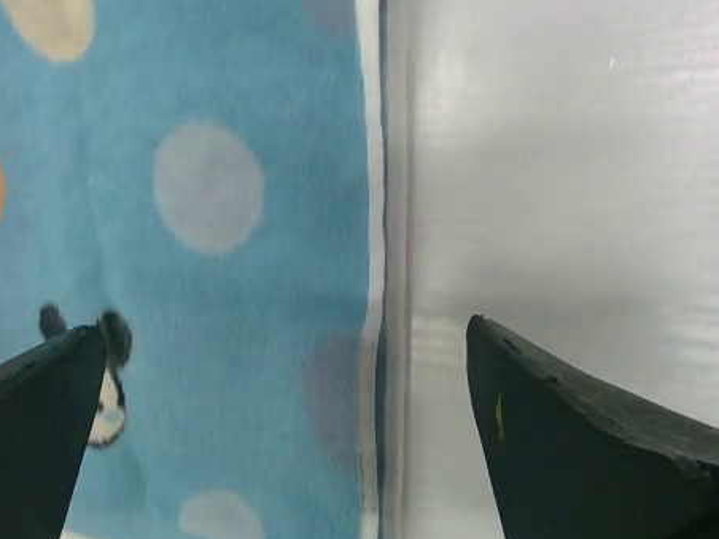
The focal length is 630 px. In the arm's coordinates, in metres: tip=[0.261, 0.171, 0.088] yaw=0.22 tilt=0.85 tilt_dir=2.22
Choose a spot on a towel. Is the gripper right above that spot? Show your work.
Towel: at (105, 108)
Going straight down, the gripper lands at: (372, 293)
Error right in the image ≈ -0.105 m
Error up in the image ≈ 0.065 m
Image right, in the arm's axes = (cos(yaw), sin(yaw)) = (cos(0.22), sin(0.22)) = (0.976, 0.218)
Image up, in the arm's axes = (-sin(yaw), cos(yaw)) = (-0.218, 0.976)
Move = error right × image right + error up × image up = -0.105 × (0.976, 0.218) + 0.065 × (-0.218, 0.976) = (-0.117, 0.041) m
Target = tip + move = (0.261, 0.171) + (-0.117, 0.041) = (0.144, 0.212) m
Distance to move = √((-0.117)² + 0.041²) = 0.124 m
Lined up (within 0.02 m)? 0.124 ≥ 0.02, so no
